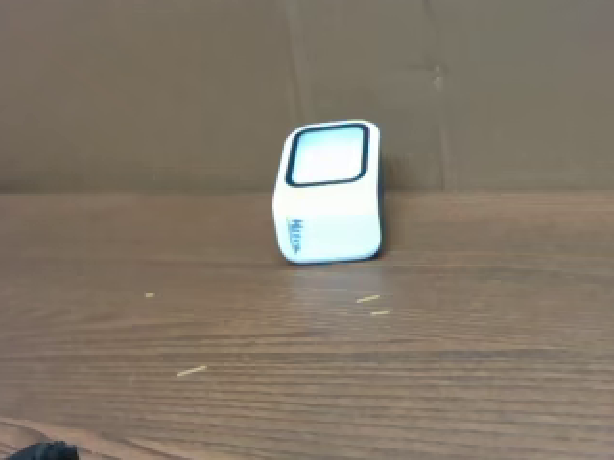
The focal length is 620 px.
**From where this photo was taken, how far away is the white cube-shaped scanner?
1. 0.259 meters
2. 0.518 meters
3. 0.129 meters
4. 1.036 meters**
2.

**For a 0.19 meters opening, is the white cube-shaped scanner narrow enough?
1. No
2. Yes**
2.

